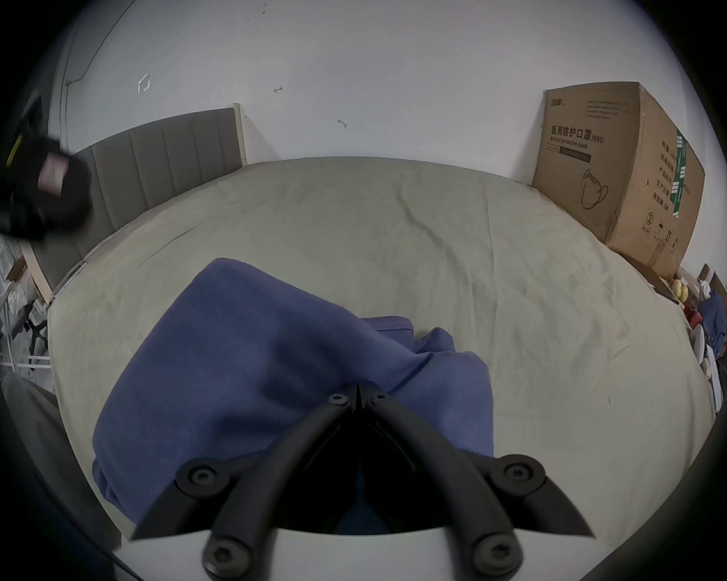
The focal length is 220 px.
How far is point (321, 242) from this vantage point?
0.26 metres

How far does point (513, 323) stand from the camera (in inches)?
6.55

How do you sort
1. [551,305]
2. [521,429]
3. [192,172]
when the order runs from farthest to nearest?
[192,172] → [551,305] → [521,429]

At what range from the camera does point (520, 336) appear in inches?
6.10

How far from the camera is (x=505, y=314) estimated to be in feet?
0.57

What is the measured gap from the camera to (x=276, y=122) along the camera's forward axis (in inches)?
34.27

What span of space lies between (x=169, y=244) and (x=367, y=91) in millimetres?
971

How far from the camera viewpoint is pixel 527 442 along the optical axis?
0.09 m

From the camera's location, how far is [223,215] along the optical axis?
36.1 centimetres

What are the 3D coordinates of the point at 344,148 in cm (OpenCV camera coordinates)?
(-8.8, -67.5, 91.6)

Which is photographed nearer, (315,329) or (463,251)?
(315,329)

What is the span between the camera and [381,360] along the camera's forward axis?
11.5cm

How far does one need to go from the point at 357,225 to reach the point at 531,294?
234mm

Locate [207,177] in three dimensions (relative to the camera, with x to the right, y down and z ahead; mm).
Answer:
(-727, -526, 782)

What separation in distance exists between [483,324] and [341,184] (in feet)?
1.43

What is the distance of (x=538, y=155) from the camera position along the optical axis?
0.69 meters

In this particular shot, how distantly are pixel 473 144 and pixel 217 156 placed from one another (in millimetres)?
1198

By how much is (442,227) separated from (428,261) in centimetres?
9.9

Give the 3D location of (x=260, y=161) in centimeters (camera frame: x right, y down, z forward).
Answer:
(-57.1, -71.9, 101.8)

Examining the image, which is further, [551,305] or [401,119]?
[401,119]

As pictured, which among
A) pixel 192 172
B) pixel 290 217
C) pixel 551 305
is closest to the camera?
pixel 551 305

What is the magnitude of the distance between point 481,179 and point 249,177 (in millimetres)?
816

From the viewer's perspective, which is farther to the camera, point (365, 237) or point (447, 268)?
point (365, 237)
